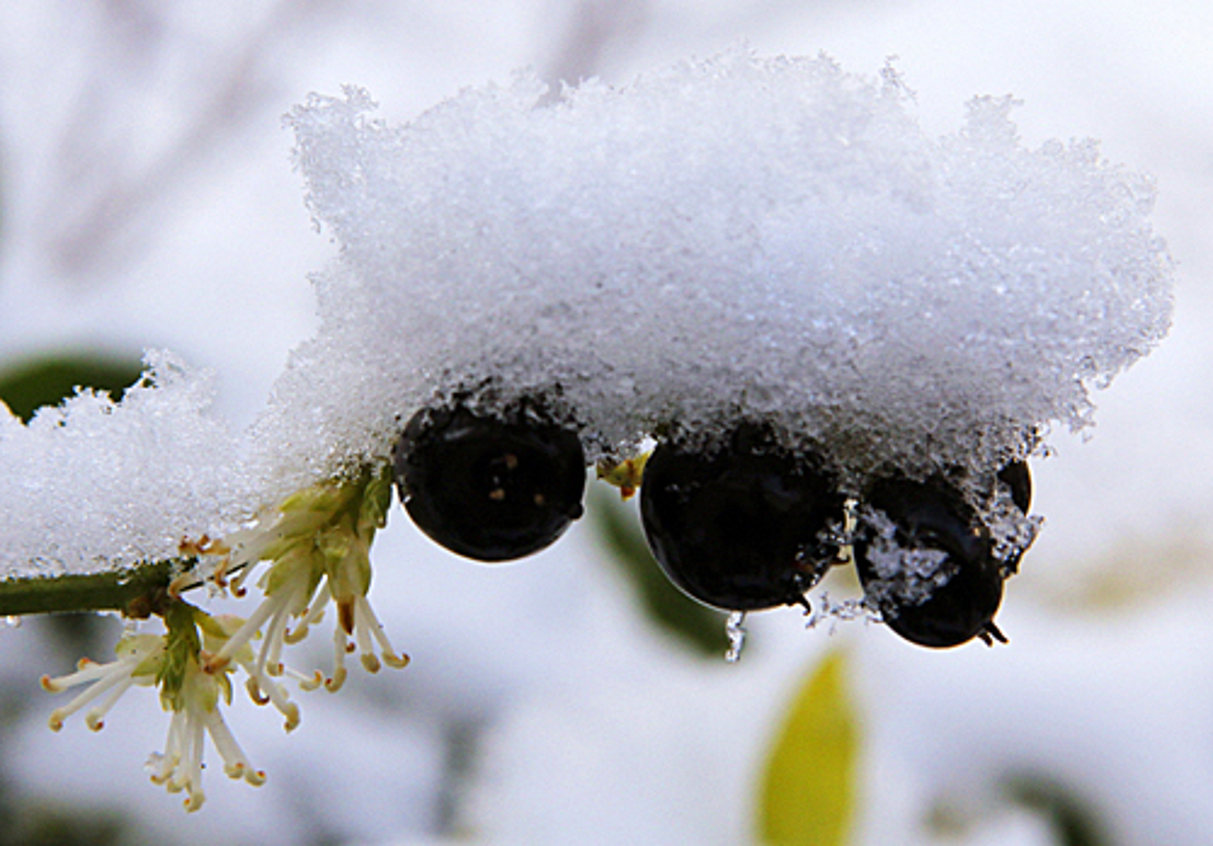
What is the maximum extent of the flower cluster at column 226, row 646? 22mm
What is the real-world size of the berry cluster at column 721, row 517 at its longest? 28mm
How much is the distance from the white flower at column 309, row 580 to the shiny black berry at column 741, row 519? 28mm
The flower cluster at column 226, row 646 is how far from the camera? 90mm
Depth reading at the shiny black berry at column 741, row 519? 73mm
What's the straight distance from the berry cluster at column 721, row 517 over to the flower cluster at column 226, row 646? 32mm
